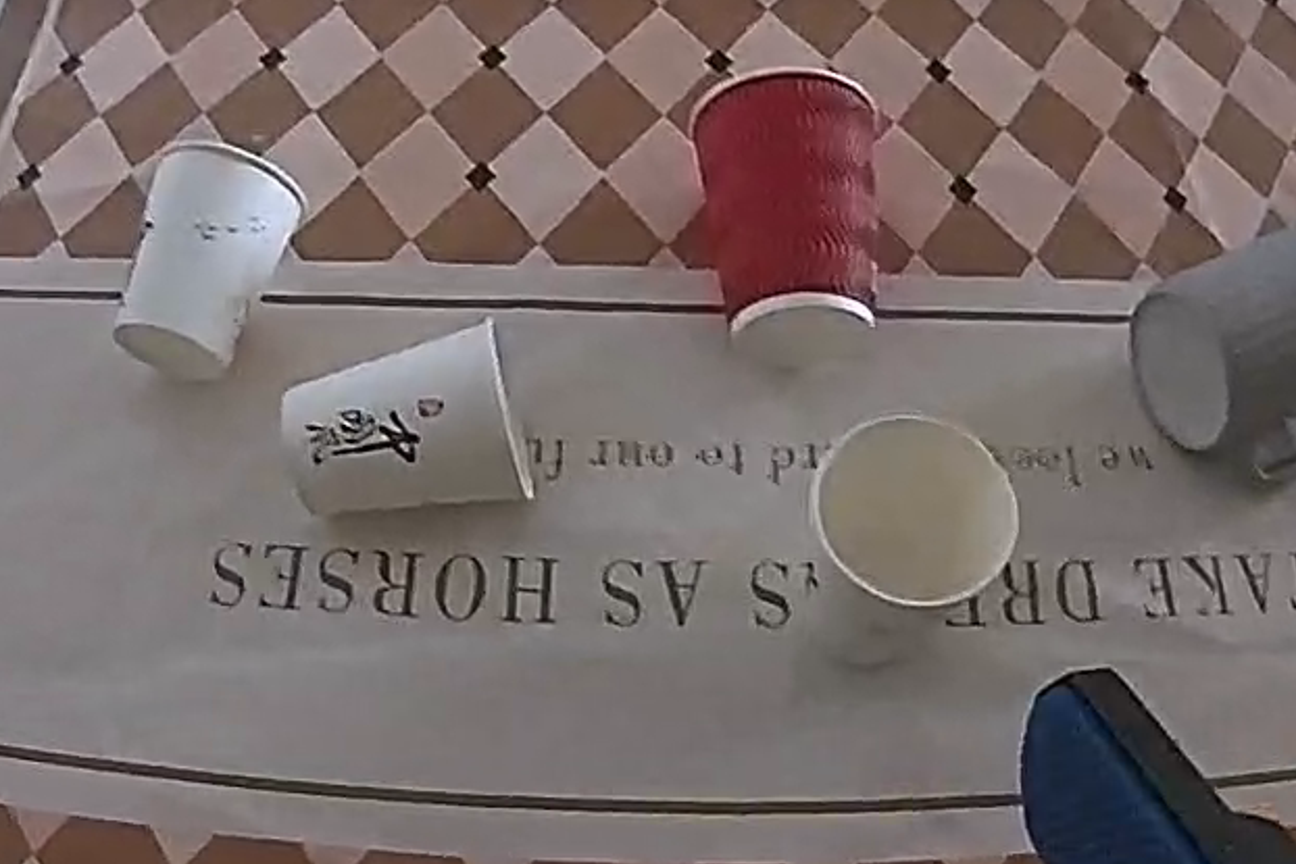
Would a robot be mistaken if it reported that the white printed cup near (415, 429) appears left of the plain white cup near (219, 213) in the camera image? yes
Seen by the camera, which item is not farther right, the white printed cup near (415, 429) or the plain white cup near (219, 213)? the plain white cup
